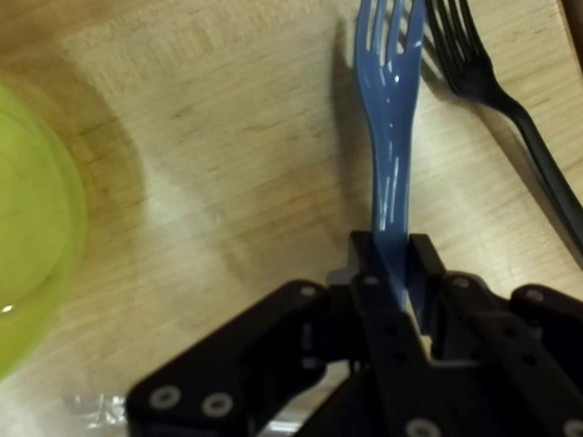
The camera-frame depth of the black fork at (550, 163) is 18.4 cm.
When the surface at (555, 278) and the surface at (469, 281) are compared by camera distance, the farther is the surface at (555, 278).
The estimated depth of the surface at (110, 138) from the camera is 17.7 cm.
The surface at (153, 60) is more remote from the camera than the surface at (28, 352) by 2.8 cm.
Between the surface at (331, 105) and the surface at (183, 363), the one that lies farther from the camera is the surface at (331, 105).
